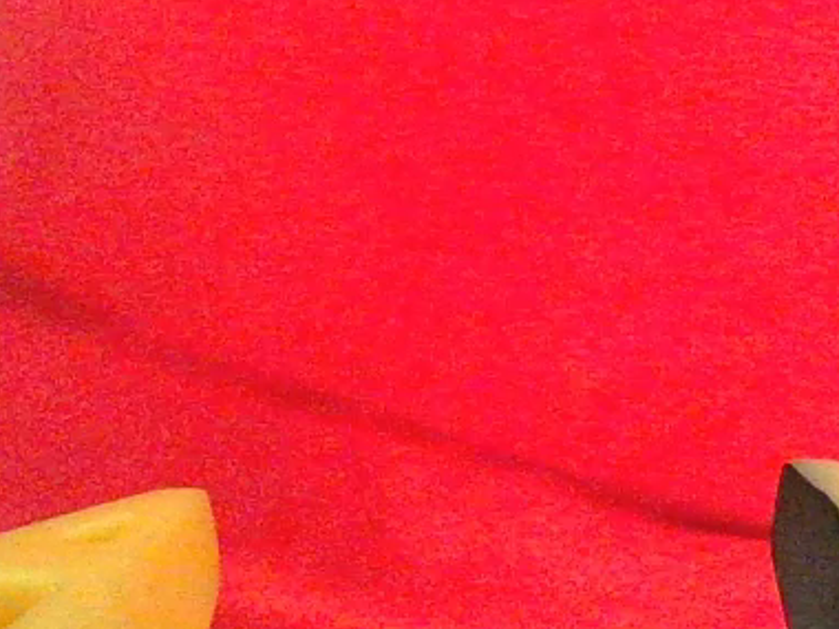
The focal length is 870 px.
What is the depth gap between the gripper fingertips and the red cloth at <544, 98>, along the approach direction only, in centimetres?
9.2 cm

